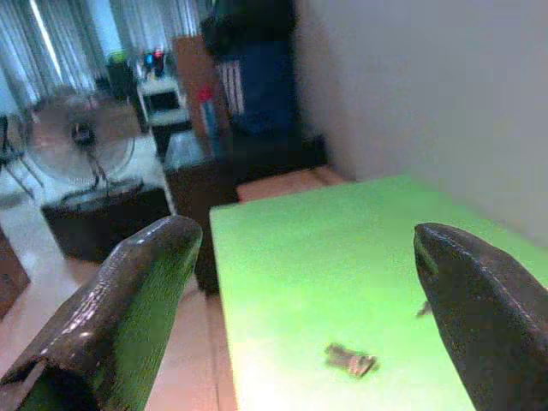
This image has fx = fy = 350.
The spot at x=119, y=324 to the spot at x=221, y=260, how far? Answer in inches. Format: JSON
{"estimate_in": 19}

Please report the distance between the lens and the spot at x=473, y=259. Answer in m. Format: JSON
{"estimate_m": 0.07}

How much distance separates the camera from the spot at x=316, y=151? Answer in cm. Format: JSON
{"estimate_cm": 109}

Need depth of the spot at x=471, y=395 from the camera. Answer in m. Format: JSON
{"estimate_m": 0.07}

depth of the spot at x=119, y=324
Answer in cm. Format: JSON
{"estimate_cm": 6}

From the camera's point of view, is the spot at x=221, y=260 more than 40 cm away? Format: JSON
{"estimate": true}

